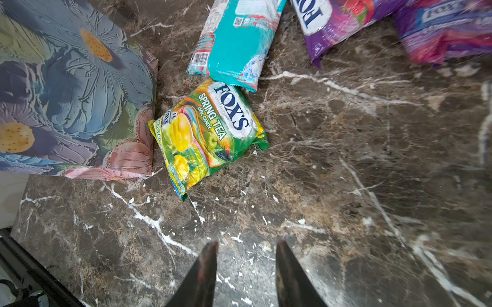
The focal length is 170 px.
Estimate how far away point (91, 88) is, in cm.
19.8
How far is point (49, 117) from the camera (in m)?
0.171
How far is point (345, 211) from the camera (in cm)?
17.5
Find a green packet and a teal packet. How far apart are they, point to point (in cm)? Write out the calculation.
Green packet: pixel (205, 132), depth ≈ 21.6 cm
Teal packet: pixel (238, 32), depth ≈ 22.2 cm
Offset in the image plane ≈ 12.9 cm
Depth offset = 22.2 − 21.6 = 0.6 cm
Straight-line distance = √(offset in the image plane² + depth offset²) = √(12.9² + 0.6²) = 12.9 cm
